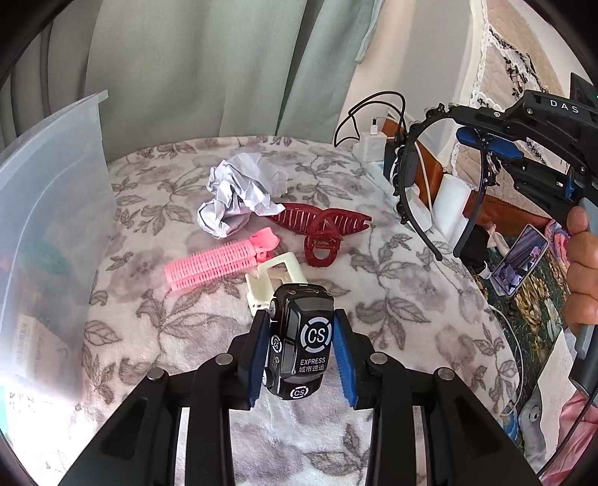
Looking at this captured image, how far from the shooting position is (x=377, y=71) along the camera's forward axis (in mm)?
330

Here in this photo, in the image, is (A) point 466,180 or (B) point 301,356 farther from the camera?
(A) point 466,180

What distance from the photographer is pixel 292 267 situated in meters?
0.18

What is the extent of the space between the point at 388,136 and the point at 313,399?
0.46m

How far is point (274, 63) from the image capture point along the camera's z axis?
0.27 metres

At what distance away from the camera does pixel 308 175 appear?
13.27 inches

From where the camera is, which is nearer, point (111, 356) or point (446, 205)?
point (111, 356)

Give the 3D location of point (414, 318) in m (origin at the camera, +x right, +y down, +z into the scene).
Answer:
(0.116, 0.061, 0.198)

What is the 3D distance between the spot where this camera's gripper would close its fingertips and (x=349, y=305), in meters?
0.08

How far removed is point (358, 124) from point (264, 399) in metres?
0.51

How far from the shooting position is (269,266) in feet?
0.61

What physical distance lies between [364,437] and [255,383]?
12.2 cm

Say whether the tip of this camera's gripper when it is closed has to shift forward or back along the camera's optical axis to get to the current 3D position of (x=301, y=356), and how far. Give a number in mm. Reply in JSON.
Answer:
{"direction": "back", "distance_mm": 28}

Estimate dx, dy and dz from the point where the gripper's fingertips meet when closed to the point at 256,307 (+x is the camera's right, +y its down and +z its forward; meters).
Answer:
(-0.031, 0.005, 0.045)

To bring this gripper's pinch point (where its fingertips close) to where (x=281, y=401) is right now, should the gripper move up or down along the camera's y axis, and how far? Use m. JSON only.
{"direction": "down", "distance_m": 0.068}

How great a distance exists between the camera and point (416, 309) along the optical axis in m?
0.21

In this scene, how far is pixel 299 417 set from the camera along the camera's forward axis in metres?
0.13

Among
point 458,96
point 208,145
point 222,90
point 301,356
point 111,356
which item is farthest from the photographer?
point 208,145

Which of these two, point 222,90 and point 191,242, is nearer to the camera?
point 191,242

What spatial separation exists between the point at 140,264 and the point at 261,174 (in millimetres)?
150

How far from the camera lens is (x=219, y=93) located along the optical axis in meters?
0.30

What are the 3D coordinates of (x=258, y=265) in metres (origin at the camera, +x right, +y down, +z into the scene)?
(-0.035, 0.008, 0.208)

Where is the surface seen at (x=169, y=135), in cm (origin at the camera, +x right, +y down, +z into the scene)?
(-23.4, -22.2, 33.0)

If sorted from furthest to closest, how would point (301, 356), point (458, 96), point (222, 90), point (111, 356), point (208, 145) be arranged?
point (208, 145) → point (222, 90) → point (458, 96) → point (111, 356) → point (301, 356)

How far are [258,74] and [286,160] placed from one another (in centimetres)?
16.0

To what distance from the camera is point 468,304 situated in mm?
219

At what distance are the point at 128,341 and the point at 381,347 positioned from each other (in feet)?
0.71
